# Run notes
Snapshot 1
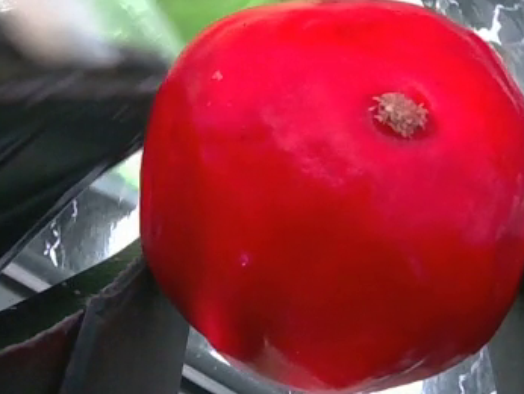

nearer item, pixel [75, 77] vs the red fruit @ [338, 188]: red fruit @ [338, 188]
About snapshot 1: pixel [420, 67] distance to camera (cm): 8.8
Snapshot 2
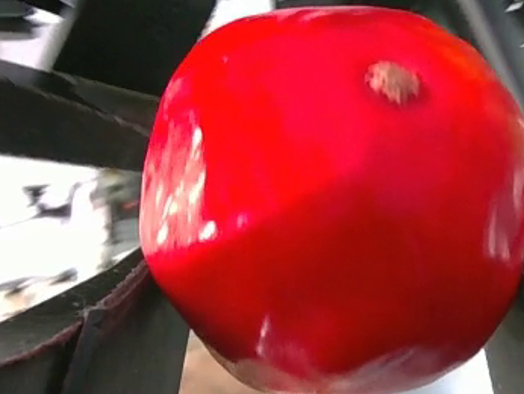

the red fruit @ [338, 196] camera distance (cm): 8.4
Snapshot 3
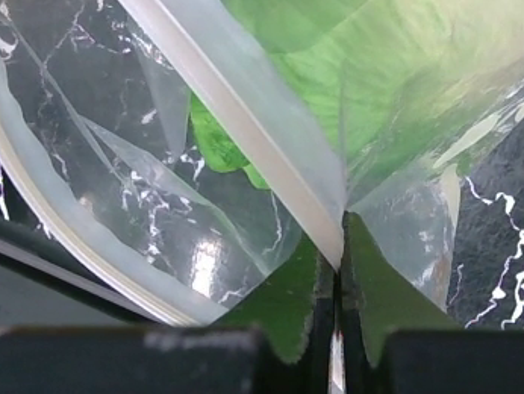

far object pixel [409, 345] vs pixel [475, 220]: pixel [475, 220]
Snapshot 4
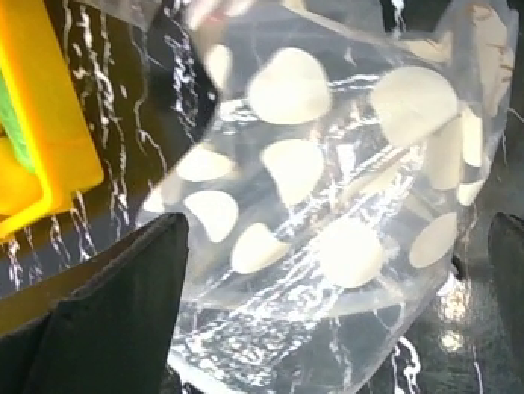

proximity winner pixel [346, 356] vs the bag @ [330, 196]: bag @ [330, 196]
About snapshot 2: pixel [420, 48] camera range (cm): 9.3
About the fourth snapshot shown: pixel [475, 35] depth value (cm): 19.3
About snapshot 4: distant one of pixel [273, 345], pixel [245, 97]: pixel [273, 345]
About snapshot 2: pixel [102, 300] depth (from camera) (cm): 9.5
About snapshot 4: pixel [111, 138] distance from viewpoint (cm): 52.9
